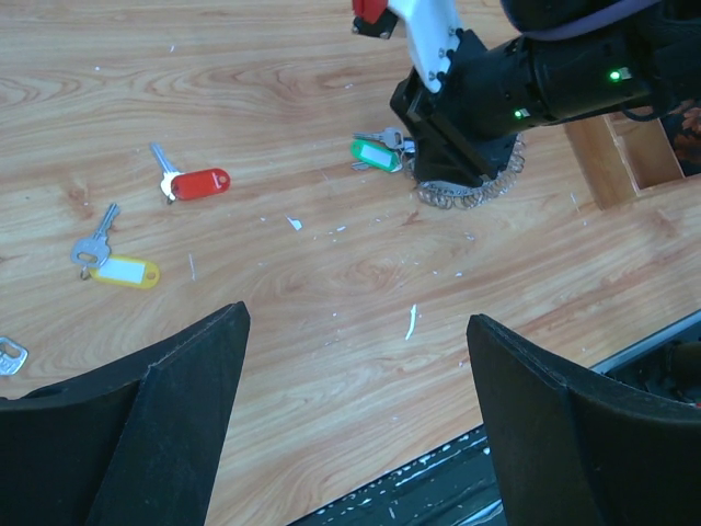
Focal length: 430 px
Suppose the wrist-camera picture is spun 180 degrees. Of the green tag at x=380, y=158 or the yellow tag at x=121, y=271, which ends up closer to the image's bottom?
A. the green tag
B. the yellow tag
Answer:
A
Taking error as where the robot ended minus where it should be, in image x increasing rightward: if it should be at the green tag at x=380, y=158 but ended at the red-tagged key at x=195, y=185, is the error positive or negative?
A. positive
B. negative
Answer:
B
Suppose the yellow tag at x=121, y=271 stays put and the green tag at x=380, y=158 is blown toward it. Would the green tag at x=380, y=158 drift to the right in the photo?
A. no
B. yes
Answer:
A
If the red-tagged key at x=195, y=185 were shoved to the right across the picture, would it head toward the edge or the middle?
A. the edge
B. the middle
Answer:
B
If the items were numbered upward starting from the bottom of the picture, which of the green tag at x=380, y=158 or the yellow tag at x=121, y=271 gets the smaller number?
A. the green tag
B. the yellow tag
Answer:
B
